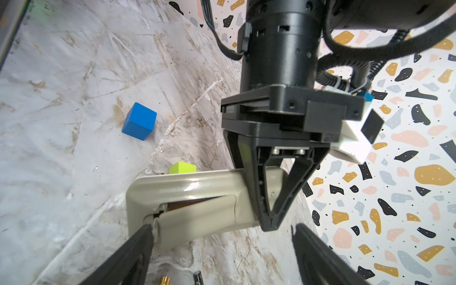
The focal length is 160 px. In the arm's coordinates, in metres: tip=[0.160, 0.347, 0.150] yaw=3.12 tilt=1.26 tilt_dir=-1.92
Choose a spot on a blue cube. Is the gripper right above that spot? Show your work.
Blue cube: pixel (141, 117)
Where the gripper would land: (186, 240)
Offset right in the image ≈ -0.046 m
Offset up in the image ≈ 0.131 m
Image right, in the arm's axes = (cos(yaw), sin(yaw)) = (cos(3.12), sin(3.12)) = (-1.000, 0.022)
Image up, in the arm's axes = (-sin(yaw), cos(yaw)) = (-0.022, -1.000)
Move = offset right × image right + offset up × image up = -0.046 × (-1.000, 0.022) + 0.131 × (-0.022, -1.000) = (0.043, -0.132) m
Target = tip + move = (0.160, 0.347) + (0.043, -0.132) = (0.203, 0.215) m
Length of the move = √(0.043² + (-0.132)²) = 0.139 m
Lined up (within 0.02 m)? 0.139 ≥ 0.02, so no
